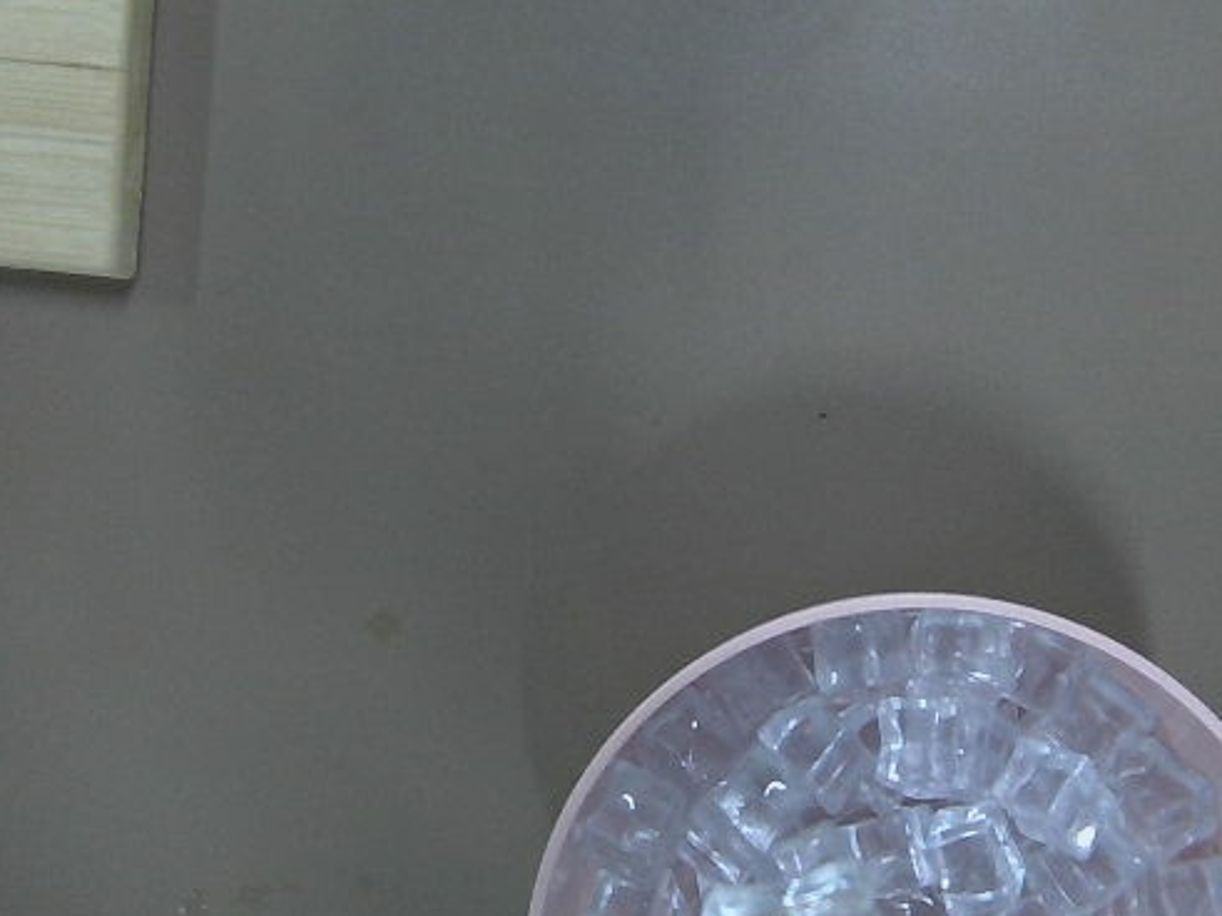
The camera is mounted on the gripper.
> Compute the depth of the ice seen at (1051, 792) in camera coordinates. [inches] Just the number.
12.0
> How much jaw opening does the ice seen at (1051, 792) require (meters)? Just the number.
0.027
